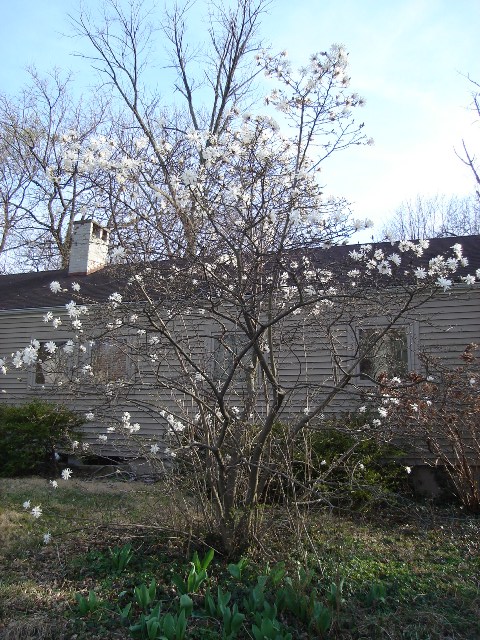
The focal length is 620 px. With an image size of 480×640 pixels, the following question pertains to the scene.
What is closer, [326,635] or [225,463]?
[326,635]

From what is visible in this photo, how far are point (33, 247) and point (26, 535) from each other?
1777 centimetres

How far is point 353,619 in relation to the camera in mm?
4105

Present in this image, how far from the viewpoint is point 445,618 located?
414cm

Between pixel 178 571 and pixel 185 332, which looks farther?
pixel 185 332

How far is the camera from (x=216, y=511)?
195 inches

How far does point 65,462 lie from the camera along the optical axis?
1085 centimetres

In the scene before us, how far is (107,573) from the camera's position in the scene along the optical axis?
4863mm

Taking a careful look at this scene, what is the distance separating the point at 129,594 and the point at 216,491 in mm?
995

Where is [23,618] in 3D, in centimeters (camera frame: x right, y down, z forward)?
(-142, 196, 405)

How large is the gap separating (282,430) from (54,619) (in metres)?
2.54

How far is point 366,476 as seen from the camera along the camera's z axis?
7121mm

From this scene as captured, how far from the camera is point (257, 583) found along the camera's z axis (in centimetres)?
443

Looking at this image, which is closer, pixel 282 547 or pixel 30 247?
pixel 282 547

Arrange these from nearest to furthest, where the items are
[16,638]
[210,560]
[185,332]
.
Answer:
[16,638] → [210,560] → [185,332]

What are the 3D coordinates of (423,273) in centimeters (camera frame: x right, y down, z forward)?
(136, -34, 455)

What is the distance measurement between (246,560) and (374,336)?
2.03 meters

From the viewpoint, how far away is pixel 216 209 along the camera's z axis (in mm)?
4980

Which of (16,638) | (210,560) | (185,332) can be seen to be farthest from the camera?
(185,332)

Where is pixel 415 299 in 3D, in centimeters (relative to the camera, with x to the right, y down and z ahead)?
(251, -29, 881)

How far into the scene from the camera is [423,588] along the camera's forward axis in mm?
4758

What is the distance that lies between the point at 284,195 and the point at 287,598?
9.93ft

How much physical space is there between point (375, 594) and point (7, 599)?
2.60 metres
